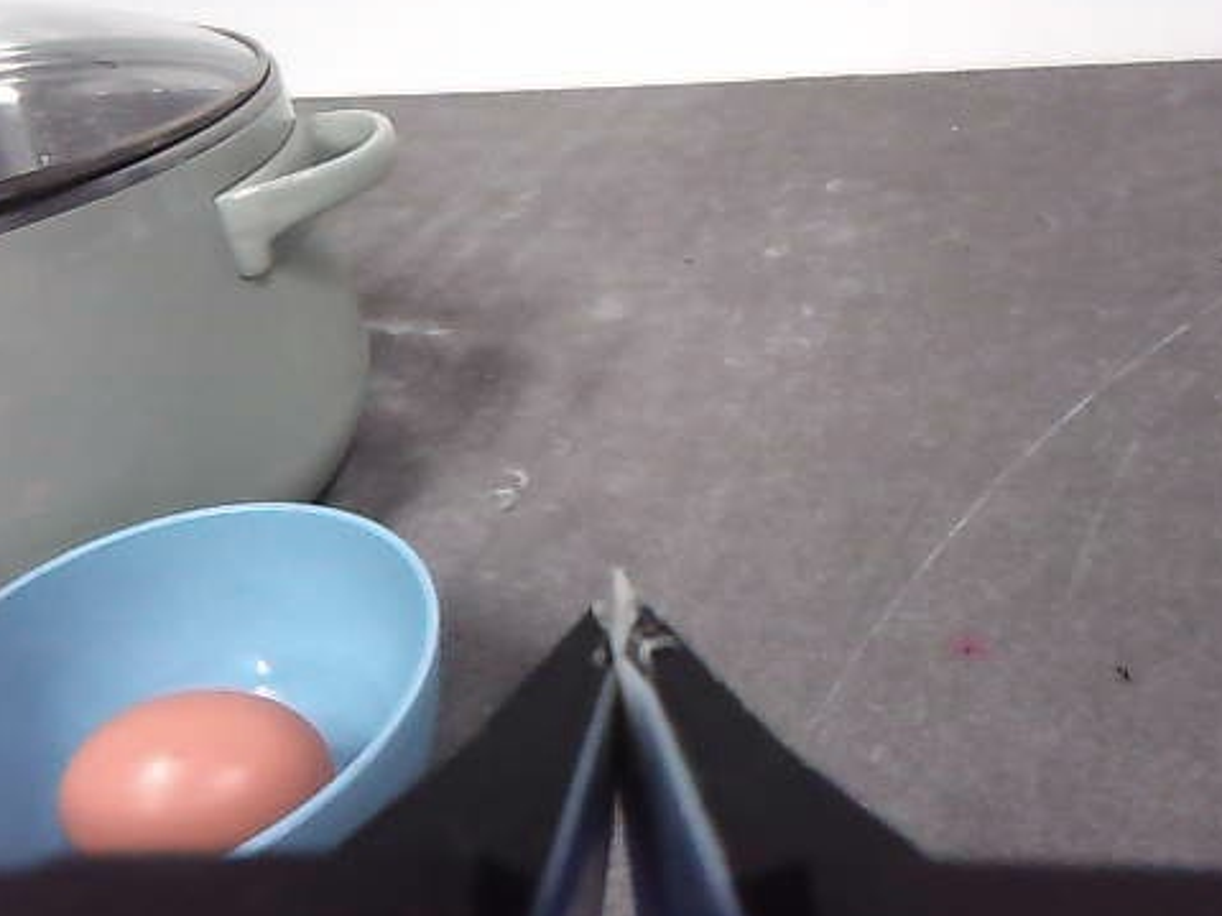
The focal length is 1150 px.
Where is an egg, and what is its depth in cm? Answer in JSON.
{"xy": [190, 771], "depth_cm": 24.7}
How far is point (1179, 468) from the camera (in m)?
0.351
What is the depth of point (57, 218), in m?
0.274
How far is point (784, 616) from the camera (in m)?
0.317
